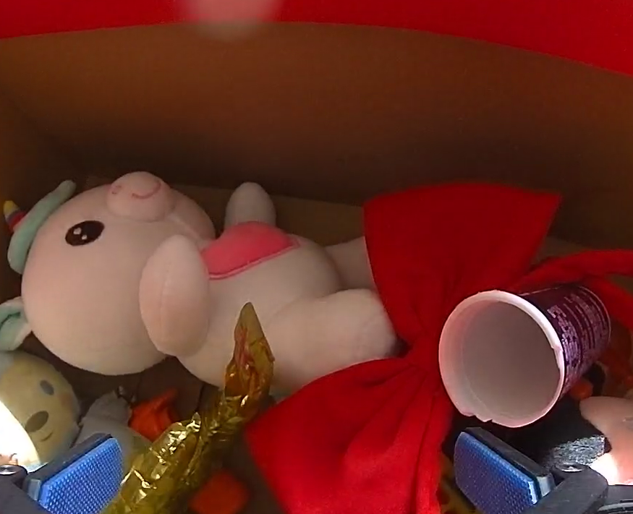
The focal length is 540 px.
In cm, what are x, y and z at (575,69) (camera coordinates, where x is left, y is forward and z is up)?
(-9.7, 17.7, 7.2)

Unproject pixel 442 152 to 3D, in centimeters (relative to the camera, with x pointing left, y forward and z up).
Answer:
(-5.9, 24.5, 5.0)

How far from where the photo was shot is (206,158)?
0.31 m

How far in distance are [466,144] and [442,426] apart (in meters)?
0.12

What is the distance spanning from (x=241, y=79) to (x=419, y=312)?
0.13 m

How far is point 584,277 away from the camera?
18.8 cm

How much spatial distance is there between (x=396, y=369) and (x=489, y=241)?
0.06m

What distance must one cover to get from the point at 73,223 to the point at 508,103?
0.23m

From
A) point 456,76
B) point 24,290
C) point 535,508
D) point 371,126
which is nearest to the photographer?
point 535,508

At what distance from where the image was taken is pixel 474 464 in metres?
0.12

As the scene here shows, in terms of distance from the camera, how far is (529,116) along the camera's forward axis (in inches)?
8.14

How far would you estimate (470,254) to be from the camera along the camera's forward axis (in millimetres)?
214

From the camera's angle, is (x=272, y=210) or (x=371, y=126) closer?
(x=371, y=126)

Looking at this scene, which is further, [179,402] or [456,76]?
[179,402]

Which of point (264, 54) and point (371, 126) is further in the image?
point (371, 126)

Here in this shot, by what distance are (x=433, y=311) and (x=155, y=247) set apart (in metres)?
0.14

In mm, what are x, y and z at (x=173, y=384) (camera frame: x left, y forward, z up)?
(83, 298, -73)

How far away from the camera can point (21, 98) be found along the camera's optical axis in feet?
0.92

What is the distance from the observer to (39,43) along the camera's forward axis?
0.23 m

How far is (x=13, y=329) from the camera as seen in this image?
286 millimetres

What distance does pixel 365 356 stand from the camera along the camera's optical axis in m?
0.22

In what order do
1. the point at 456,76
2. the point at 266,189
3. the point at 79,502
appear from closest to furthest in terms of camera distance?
1. the point at 79,502
2. the point at 456,76
3. the point at 266,189

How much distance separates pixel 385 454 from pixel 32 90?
0.27m
